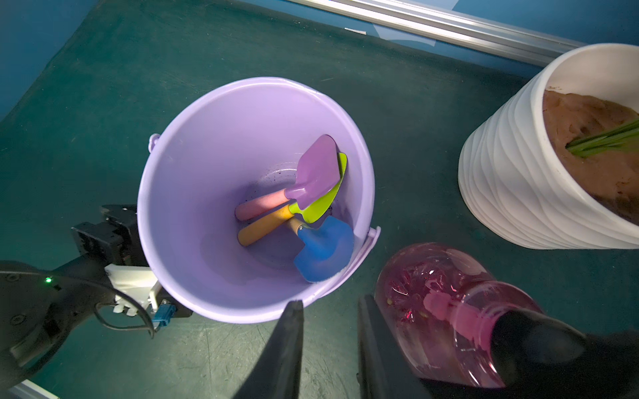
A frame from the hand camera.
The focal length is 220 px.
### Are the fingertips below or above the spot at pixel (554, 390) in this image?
Above

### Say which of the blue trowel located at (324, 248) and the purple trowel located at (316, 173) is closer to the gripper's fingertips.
The blue trowel

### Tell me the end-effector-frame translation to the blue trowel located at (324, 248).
0.3 cm right, 3.9 cm down, 8.4 cm forward

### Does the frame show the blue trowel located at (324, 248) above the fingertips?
Yes

